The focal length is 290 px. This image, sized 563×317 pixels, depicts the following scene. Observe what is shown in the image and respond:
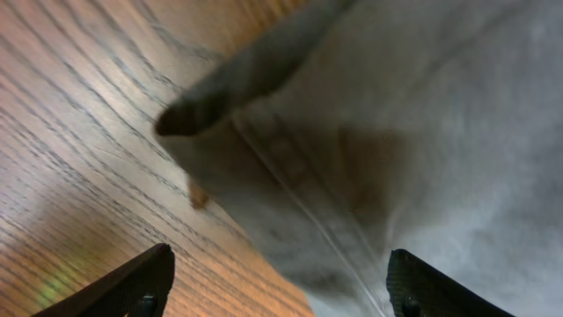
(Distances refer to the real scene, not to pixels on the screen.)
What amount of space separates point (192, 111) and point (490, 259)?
124 millimetres

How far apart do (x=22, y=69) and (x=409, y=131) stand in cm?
11.9

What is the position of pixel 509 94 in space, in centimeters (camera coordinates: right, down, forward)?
(6.7, -1.9, 8.4)

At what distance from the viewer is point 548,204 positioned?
10.0 cm

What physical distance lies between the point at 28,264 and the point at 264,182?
0.374 ft

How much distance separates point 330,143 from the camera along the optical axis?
92 mm

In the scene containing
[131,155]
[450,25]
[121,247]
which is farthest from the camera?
[121,247]

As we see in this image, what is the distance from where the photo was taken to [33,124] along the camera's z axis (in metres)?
0.093

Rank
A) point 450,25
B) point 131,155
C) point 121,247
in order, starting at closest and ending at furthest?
1. point 450,25
2. point 131,155
3. point 121,247

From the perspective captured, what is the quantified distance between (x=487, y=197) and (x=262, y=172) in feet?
0.261

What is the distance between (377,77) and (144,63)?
69 mm

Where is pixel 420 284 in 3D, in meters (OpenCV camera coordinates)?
(0.036, 0.033, 0.075)

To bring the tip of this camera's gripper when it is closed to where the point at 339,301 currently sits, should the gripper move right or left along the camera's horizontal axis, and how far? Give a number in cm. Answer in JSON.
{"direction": "right", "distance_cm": 2.6}

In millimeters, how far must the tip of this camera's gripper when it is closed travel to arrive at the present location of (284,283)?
43

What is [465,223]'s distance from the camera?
0.342 feet

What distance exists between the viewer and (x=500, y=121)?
0.088 meters

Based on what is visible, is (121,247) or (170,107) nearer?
(170,107)

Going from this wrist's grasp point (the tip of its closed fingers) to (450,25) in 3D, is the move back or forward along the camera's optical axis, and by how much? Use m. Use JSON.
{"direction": "back", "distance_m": 0.020}

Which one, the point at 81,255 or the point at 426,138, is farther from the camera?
the point at 81,255

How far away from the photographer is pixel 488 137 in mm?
90

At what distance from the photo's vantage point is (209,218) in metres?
0.113

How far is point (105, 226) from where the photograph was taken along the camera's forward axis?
0.114 metres

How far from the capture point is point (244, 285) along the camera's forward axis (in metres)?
0.132

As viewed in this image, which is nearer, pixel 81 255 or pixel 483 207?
pixel 483 207

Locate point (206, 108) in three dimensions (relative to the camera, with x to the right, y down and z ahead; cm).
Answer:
(-2.4, -1.6, 8.8)

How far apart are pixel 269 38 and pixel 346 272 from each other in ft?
0.306

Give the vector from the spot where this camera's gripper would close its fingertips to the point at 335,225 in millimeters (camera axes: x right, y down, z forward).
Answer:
(21, -9, 11)
